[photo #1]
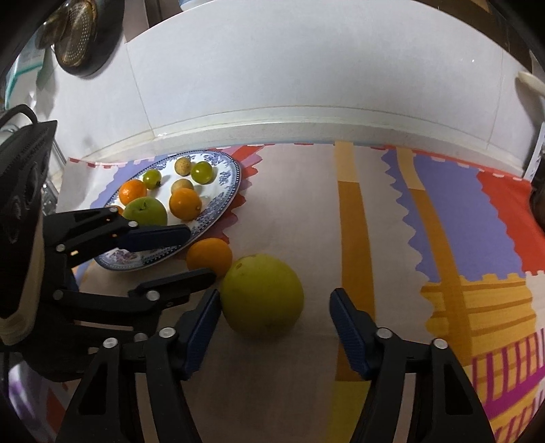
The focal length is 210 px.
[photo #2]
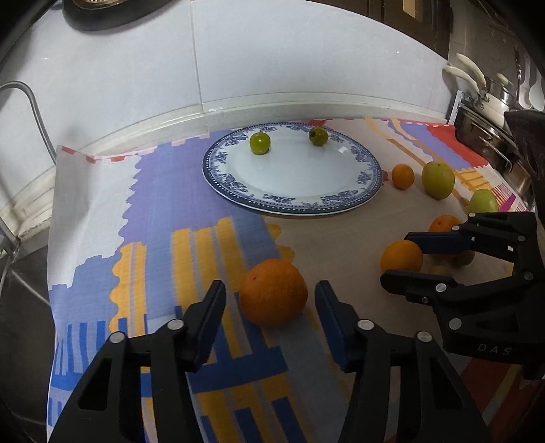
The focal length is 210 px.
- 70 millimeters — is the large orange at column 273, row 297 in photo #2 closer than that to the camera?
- No.
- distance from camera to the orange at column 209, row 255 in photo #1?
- That's 143 millimeters.
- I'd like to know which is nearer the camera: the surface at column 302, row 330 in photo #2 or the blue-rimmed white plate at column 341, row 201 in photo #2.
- That would be the surface at column 302, row 330 in photo #2.
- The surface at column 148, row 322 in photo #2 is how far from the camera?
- Roughly 122 millimeters from the viewpoint.
